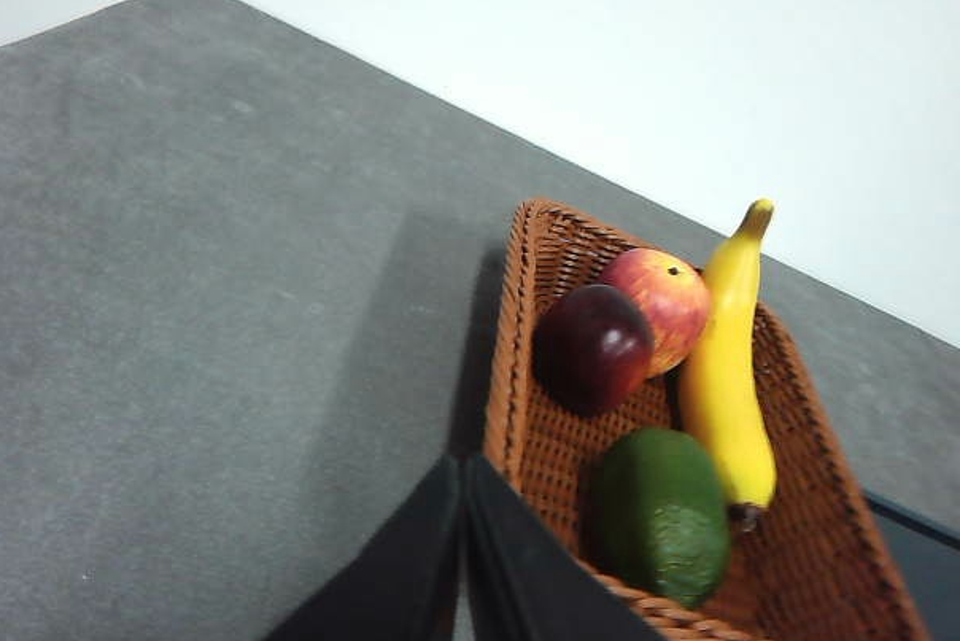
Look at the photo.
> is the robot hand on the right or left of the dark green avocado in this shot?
Left.
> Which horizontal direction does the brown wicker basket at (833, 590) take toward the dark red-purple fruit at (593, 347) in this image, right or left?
Left.
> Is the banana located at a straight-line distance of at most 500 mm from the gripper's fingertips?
Yes.
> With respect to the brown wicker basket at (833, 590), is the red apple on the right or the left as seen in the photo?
Left.
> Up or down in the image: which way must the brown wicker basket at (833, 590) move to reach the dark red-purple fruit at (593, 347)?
Up.
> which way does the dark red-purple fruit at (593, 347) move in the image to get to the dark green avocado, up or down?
Down.
